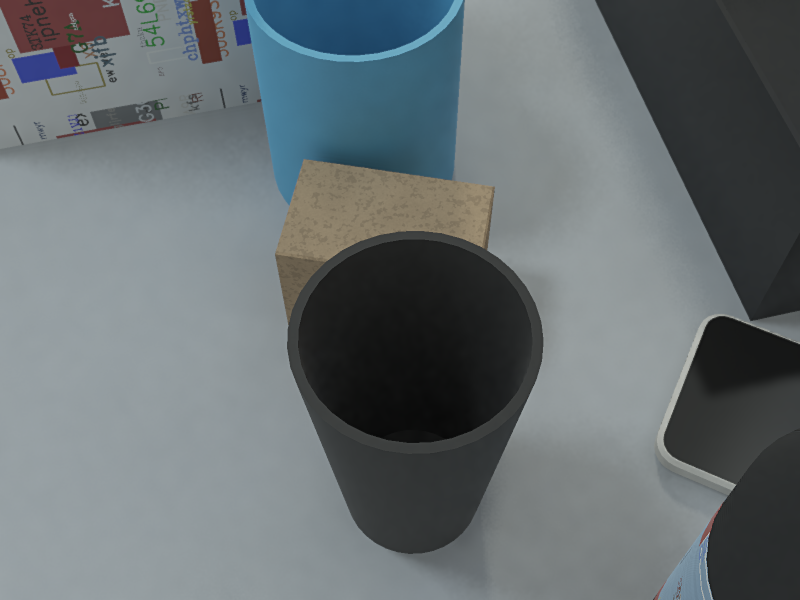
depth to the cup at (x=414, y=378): 14 inches
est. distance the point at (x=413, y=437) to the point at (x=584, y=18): 9 inches
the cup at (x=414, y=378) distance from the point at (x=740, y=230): 6 inches
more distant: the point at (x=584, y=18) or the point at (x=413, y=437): the point at (x=584, y=18)
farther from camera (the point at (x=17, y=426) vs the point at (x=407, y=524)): the point at (x=17, y=426)
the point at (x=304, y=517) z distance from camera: 15 inches
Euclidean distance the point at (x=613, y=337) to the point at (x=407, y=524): 5 inches
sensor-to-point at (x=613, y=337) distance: 16 inches
